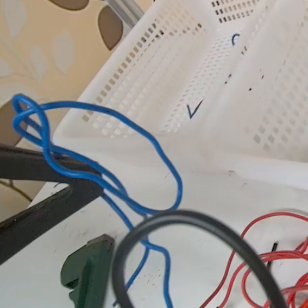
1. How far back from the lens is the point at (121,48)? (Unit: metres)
0.581 metres.
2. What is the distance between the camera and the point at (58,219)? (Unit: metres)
0.211 metres.
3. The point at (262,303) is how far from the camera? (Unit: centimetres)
30.4 centimetres.
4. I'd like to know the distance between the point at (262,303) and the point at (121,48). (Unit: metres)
0.406 metres.
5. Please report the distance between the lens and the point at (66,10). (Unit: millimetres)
826 millimetres.
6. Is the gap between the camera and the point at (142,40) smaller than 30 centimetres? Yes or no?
No.
